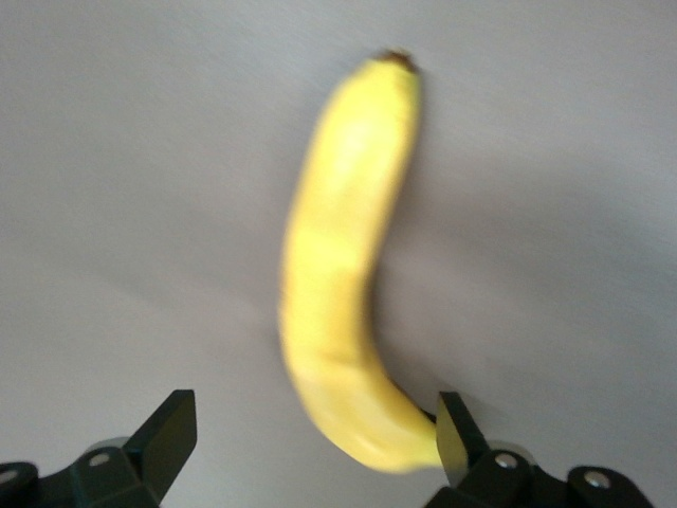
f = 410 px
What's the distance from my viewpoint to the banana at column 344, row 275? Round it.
about 17 centimetres
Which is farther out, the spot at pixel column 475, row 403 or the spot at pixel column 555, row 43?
the spot at pixel column 475, row 403
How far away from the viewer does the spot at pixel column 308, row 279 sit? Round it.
about 17 centimetres
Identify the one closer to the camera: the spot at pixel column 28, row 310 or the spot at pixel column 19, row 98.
the spot at pixel column 19, row 98
